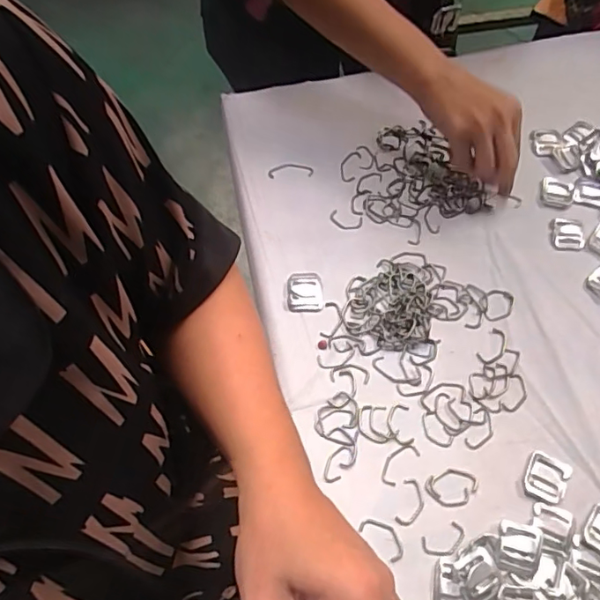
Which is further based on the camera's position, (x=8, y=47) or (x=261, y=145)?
(x=261, y=145)

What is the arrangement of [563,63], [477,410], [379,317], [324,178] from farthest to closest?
[563,63] > [324,178] > [379,317] > [477,410]

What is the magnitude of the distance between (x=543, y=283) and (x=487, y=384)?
11.9 cm

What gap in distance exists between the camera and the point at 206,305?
1.144 feet

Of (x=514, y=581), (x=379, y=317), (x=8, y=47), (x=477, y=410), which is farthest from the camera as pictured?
(x=379, y=317)

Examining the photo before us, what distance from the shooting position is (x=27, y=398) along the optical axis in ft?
0.705

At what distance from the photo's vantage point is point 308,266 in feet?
1.658

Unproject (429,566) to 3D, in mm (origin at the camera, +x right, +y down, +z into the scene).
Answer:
(95, 194, 369)

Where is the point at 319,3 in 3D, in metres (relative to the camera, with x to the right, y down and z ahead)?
(0.019, -0.267, 0.501)

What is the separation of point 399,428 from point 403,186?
0.841 ft

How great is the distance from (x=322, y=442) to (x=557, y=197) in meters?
0.349

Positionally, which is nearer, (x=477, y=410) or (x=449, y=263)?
(x=477, y=410)

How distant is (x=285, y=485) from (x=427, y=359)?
21.9cm

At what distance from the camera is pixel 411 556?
37.3 centimetres

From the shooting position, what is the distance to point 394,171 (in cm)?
56.2

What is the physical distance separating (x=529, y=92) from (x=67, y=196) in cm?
55.1

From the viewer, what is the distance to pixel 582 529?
0.372 metres

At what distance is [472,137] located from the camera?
0.480 metres

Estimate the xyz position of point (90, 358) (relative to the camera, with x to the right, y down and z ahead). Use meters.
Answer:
(-0.094, 0.027, 0.244)

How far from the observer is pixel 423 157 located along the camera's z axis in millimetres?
571

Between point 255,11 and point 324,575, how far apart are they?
2.203 ft

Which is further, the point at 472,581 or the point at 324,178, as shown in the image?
the point at 324,178

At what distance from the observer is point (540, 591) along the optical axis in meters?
0.348
